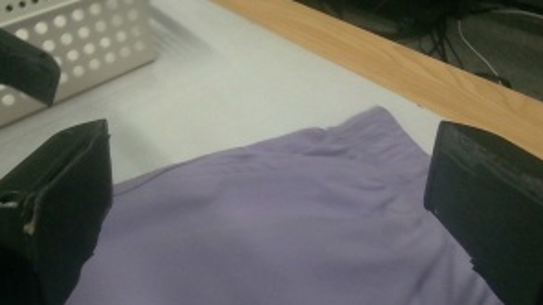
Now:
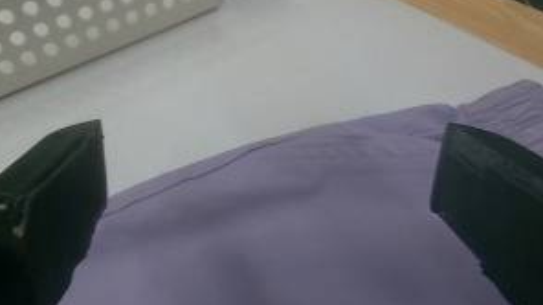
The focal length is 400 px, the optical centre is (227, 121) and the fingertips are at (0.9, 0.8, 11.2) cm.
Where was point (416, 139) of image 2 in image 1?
[294, 156]
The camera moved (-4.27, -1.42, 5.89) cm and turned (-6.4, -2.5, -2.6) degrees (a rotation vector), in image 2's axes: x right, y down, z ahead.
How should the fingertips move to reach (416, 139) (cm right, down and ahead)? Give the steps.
Match in image 1: (294, 156)
Lens distortion: small
Without the rotation = (294, 156) rotated by (6.4, 2.5, 2.6) degrees = (311, 115)
Shift in x = 311 - 416 = -105 px
Pixels from centre = 311 - 227 = 84 px
Depth = (focal length * move right - pixels from centre * move ahead) / shift = (400 * (-4.27) - 84 * 5.89) / (-105) = (-1708 - 494.76) / (-105) = -2202.76 / (-105) = 21.0 cm
Right of the camera = (x - centre x) * depth / focal length = (416 - 227) * 21.0 / 400 = 9.9 cm
Down from the camera = (y - centre y) * depth / focal length = (139 - 121) * 21.0 / 400 = 0.9 cm
Offset = (right, down, depth) - fingertips = (9.9, 0.9, 21.0) - (0.9, 0.8, 11.2) = (9.0, 0.1, 9.8) cm
Is that point where the fingertips would close? no
